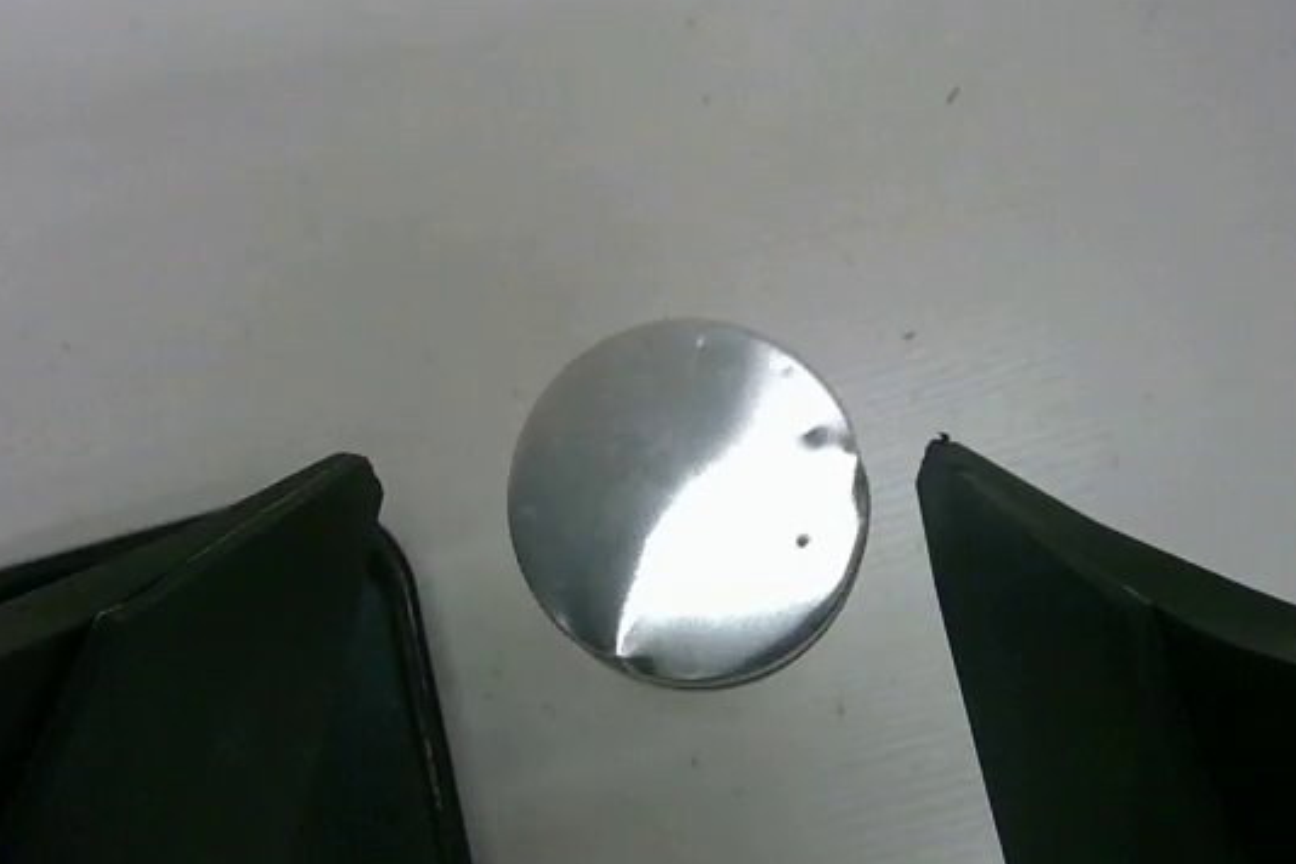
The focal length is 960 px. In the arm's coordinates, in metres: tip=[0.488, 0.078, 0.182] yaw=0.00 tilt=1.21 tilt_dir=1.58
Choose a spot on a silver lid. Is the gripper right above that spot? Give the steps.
Silver lid: at (690, 503)
Where the gripper would land: (648, 482)
Gap right in the image ≈ 0.007 m
Gap up in the image ≈ -0.003 m
Image right, in the arm's axes = (cos(yaw), sin(yaw)) = (cos(0.00), sin(0.00)) = (1.000, 0.000)
Image up, in the arm's axes = (-sin(yaw), cos(yaw)) = (0.000, 1.000)
Move = gap right × image right + gap up × image up = 0.007 × (1.000, 0.000) + (-0.003) × (0.000, 1.000) = (0.007, -0.003) m
Goal = tip + move = (0.488, 0.078) + (0.007, -0.003) = (0.495, 0.075) m
Distance to move = √(0.007² + (-0.003)²) = 0.008 m
Lined up (within 0.02 m)? 0.008 < 0.02, so yes
